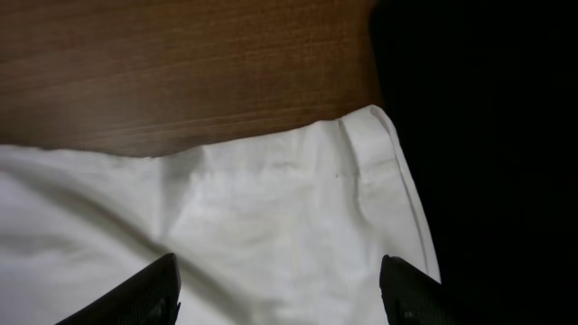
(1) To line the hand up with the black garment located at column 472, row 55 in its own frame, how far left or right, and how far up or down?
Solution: Right 4.5 in, then up 2.2 in
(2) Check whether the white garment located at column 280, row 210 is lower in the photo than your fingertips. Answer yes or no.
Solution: No
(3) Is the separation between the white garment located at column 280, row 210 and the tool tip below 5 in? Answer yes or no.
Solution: Yes
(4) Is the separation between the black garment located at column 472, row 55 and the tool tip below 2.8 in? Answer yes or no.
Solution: No
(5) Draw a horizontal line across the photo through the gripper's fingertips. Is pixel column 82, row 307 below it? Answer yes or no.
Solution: Yes
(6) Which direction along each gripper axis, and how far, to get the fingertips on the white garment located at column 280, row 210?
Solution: Left 0.2 in, then down 1.6 in, then forward 3.7 in
